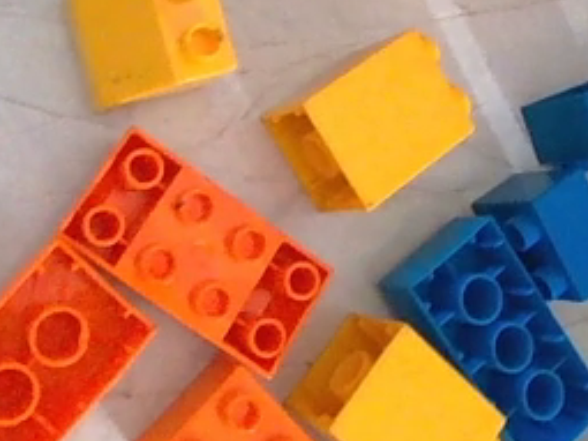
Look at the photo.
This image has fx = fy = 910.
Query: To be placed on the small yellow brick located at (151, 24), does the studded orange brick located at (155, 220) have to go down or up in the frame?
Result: up
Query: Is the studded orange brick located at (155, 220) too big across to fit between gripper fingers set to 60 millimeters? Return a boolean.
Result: False
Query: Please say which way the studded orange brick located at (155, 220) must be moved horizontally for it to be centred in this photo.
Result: right
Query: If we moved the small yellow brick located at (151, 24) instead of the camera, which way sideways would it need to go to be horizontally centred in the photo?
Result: right
